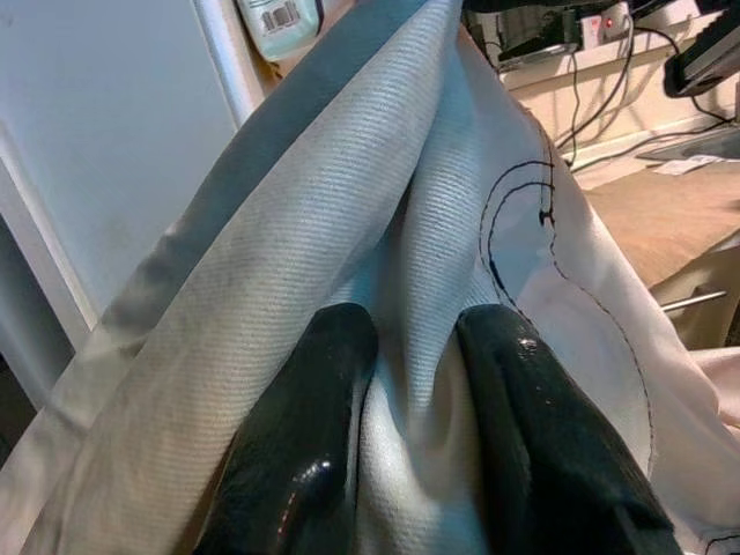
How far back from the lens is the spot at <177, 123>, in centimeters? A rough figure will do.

27

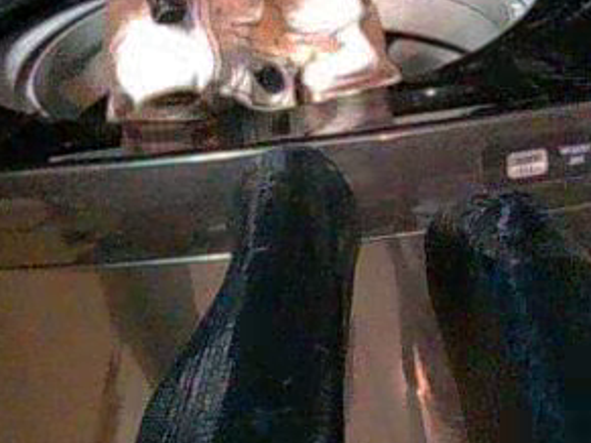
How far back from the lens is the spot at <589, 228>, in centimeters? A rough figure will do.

37

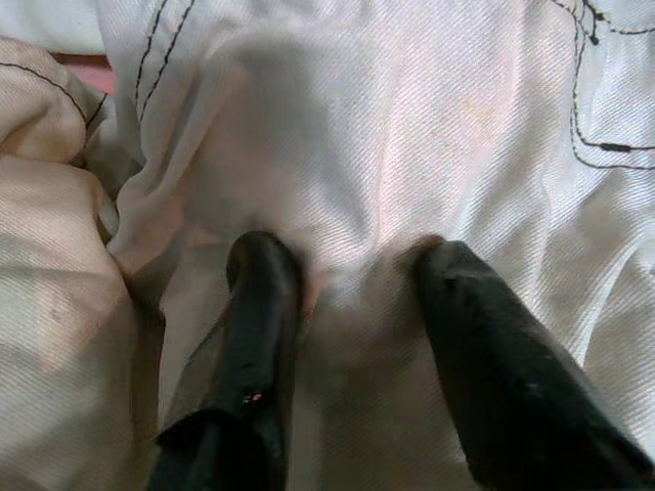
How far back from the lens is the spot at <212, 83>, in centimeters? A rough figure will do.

9

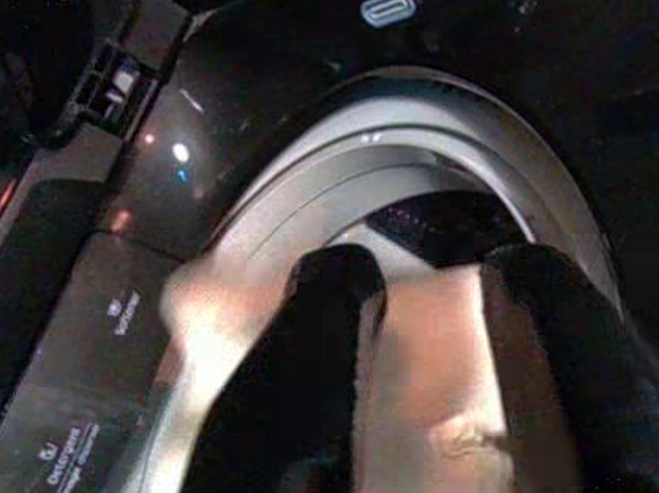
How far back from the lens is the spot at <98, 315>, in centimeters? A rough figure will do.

50

